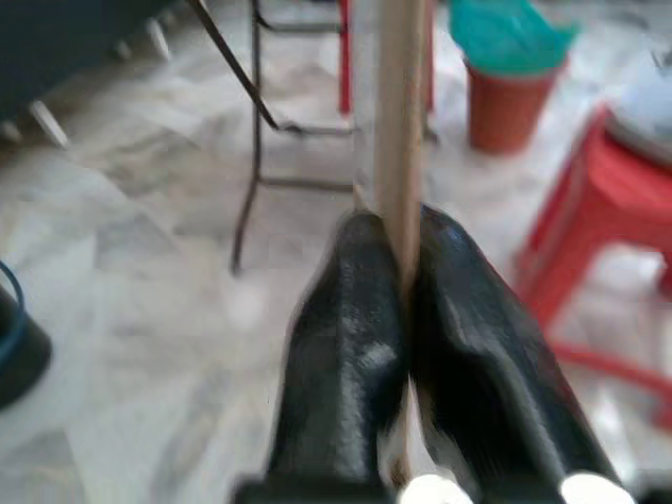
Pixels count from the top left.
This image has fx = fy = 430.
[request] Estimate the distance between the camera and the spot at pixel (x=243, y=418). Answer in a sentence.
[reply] The z-distance from the camera to the spot at pixel (x=243, y=418) is 823 mm.
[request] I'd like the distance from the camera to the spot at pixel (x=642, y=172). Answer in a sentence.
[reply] The depth of the spot at pixel (x=642, y=172) is 528 mm.
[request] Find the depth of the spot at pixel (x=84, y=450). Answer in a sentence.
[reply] From where the picture was taken, the spot at pixel (x=84, y=450) is about 823 mm away.
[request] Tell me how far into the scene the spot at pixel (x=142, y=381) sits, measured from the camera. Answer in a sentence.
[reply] The z-distance from the camera to the spot at pixel (x=142, y=381) is 889 mm.
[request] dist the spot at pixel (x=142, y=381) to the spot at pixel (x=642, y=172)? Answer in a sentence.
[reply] The spot at pixel (x=142, y=381) and the spot at pixel (x=642, y=172) are 944 mm apart.
